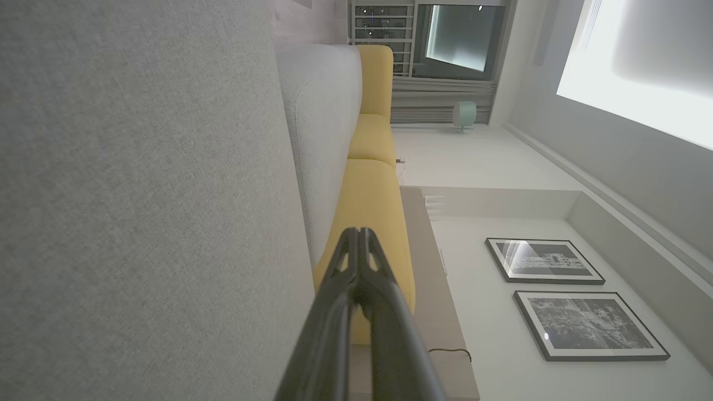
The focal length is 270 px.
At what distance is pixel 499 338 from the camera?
1.377 m

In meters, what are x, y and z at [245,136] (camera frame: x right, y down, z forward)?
(-0.107, -0.054, 0.268)

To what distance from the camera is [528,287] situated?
1.623m

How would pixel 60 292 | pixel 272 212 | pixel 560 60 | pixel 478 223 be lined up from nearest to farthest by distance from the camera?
pixel 60 292, pixel 272 212, pixel 478 223, pixel 560 60

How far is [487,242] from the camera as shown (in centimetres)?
199.0

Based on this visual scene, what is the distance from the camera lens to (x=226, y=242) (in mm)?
237

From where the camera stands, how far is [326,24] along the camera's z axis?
8.326ft

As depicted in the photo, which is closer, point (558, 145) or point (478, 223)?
point (478, 223)

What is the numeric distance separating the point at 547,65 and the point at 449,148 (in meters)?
1.402

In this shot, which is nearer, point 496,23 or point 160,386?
point 160,386

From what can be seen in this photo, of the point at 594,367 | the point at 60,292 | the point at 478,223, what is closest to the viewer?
the point at 60,292

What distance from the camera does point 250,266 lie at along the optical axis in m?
0.281

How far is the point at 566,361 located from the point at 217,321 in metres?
1.695

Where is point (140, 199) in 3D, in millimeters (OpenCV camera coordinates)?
(-121, 5, 150)

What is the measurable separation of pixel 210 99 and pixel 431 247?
1.421 metres

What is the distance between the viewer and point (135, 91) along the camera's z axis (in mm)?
146

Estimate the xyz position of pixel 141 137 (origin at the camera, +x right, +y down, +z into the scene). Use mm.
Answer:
(-120, -30, 150)

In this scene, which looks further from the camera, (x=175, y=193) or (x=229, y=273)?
(x=229, y=273)

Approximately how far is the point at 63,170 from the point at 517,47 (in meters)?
3.981

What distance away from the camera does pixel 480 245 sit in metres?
1.985

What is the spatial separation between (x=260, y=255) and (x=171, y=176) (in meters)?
0.152

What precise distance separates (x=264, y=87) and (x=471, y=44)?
3.907 m

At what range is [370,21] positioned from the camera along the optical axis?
3.366 m
